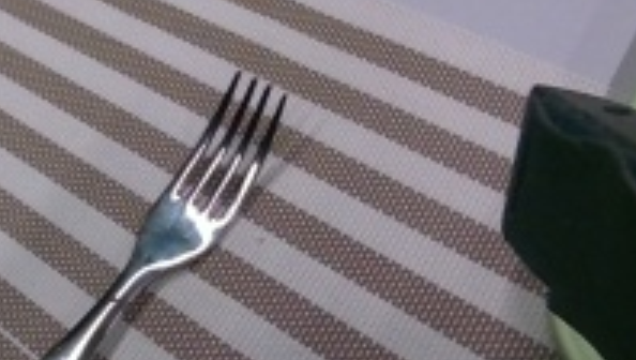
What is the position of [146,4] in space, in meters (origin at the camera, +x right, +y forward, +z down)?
(-0.064, 0.253, -0.066)

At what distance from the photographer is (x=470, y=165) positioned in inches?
8.58

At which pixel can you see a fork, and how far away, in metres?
(178, 233), 0.208 metres

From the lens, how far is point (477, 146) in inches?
8.70

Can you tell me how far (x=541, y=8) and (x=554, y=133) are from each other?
0.172m

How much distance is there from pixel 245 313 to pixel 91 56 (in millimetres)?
112

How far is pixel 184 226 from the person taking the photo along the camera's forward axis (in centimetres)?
20.9

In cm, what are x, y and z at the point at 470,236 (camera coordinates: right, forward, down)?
(4.1, 20.8, 1.6)

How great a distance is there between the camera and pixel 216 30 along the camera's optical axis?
9.67 inches

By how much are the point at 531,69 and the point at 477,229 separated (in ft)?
0.194

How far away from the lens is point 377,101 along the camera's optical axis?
22.9 cm

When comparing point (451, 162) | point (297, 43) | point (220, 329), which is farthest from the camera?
point (297, 43)

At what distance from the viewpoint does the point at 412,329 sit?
19.6 cm

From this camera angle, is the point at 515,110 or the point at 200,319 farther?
the point at 515,110

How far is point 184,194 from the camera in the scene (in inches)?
8.46

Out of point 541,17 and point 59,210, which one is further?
point 541,17

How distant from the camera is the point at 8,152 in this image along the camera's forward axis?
224mm
